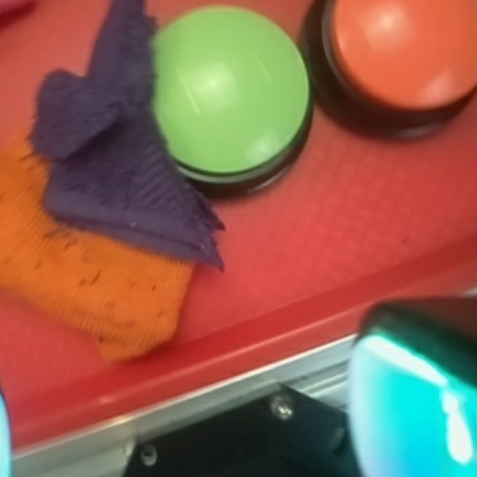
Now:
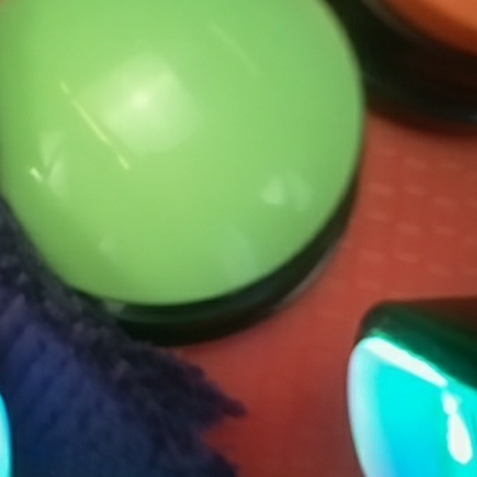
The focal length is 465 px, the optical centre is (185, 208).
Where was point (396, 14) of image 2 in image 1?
[340, 72]
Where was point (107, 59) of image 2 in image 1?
[208, 67]
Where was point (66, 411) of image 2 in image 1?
[167, 191]
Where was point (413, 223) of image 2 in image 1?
[330, 173]
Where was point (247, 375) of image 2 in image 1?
[231, 221]
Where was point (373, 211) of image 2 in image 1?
[312, 162]
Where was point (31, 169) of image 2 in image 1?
[170, 103]
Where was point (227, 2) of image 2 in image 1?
[263, 53]
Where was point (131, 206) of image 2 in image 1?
[205, 127]
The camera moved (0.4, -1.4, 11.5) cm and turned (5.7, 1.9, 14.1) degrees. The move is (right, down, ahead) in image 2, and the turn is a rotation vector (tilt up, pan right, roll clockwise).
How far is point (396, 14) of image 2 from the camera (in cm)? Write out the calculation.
Same point in image 1: (340, 72)
Lens distortion: too large to triangulate
Depth ≈ 9.2 cm
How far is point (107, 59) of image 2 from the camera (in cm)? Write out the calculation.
Same point in image 1: (208, 67)
Lens distortion: small
With the camera's turn undone = (208, 67) rotated by (-5.7, -1.9, -14.1) degrees = (164, 116)
Shift in x = 164 − 107 = 57 px
Pixels from centre = 164 − 185 = -21 px
Depth = (focal length × move right − pixels from centre × move ahead) / shift = (465 × 0.4 − (-21) × 11.5) / 57 = (186 − (-241.5)) / 57 = 427.5 / 57 = 7.5 cm
